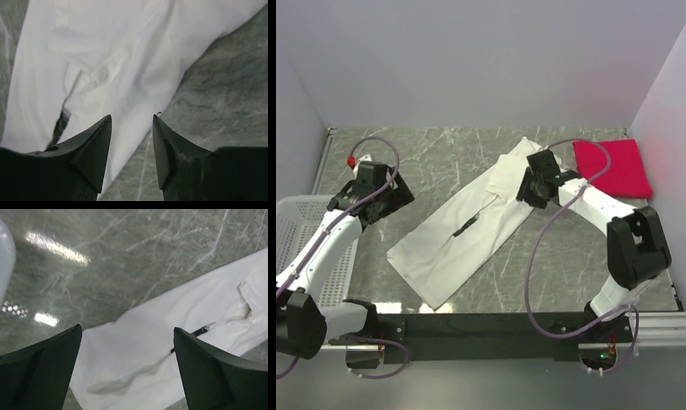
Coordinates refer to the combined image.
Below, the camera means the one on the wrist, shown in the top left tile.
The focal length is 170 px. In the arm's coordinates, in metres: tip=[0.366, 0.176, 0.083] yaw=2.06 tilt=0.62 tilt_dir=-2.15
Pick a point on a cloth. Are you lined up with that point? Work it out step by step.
Cloth: at (125, 54)
Going straight down, the gripper lands at: (150, 98)
Error right in the image ~ -0.031 m
Error up in the image ~ 0.053 m
Image right, in the arm's axes = (cos(yaw), sin(yaw)) = (cos(2.06), sin(2.06)) = (-0.470, 0.883)
Image up, in the arm's axes = (-sin(yaw), cos(yaw)) = (-0.883, -0.470)
Move = error right * image right + error up * image up = -0.031 * (-0.470, 0.883) + 0.053 * (-0.883, -0.470) = (-0.032, -0.052) m
New position = tip + move = (0.366, 0.176) + (-0.032, -0.052) = (0.334, 0.124) m
Distance to move = sqrt((-0.032)**2 + (-0.052)**2) = 0.061 m
Lined up (within 0.02 m)? 0.061 >= 0.02, so no
